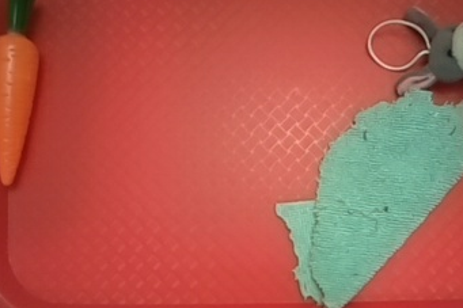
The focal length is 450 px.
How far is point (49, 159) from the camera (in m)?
0.294
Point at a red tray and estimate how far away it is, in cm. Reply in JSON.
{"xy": [159, 270], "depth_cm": 29.1}
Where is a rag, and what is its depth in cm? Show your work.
Location: (380, 188)
Edge pixels: (295, 276), (447, 105)
Span in the image = √((447 − 295)² + (276 − 105)²) = 229 px
True span ≈ 14.8 cm
Depth = focal length × true span / span in the image = 450 × 14.8 / 229 = 29.1 cm
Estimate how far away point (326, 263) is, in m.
0.287
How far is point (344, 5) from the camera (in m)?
0.302
